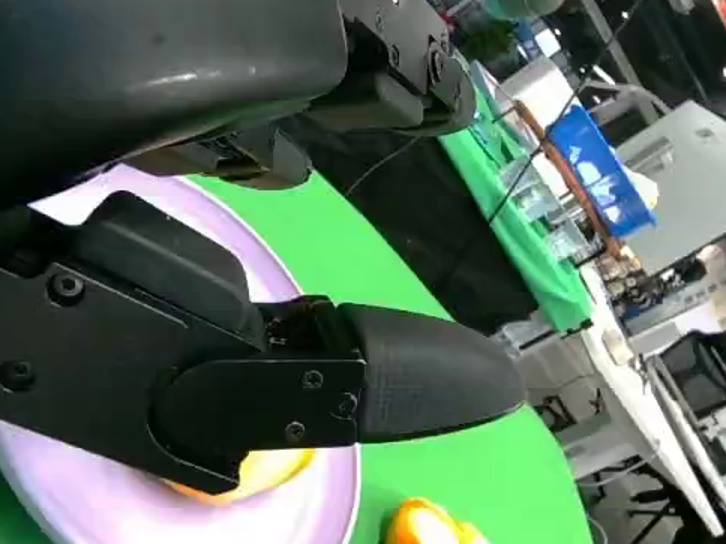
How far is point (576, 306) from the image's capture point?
975mm

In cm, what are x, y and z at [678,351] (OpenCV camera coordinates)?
(170.8, 43.1, 321.1)

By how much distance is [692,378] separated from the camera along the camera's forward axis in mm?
3130

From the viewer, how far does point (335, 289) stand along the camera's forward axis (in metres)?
0.436

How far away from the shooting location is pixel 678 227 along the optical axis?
1.272 m

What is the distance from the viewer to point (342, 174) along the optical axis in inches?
35.23

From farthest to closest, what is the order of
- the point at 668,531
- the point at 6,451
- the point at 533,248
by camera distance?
the point at 668,531
the point at 533,248
the point at 6,451

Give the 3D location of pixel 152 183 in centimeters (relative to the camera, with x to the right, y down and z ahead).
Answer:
(-10.2, -4.3, 28.3)

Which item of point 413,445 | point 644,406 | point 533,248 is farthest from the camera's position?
point 644,406

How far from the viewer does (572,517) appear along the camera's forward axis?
60.1cm

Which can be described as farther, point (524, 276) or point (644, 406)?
point (644, 406)

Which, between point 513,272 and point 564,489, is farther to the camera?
point 513,272

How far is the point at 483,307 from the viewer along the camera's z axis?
1.015 metres

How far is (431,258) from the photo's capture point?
38.12 inches

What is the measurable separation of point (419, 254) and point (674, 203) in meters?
0.716

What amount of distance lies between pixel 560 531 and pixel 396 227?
511 millimetres

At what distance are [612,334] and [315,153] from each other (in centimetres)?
70.9

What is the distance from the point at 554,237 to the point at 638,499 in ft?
9.484

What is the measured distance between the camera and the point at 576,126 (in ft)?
3.160

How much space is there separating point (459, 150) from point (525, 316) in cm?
32.8

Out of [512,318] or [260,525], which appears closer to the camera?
[260,525]

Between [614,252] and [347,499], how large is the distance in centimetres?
89.5

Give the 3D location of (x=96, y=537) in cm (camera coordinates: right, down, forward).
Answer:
(-8.5, 8.5, 19.0)
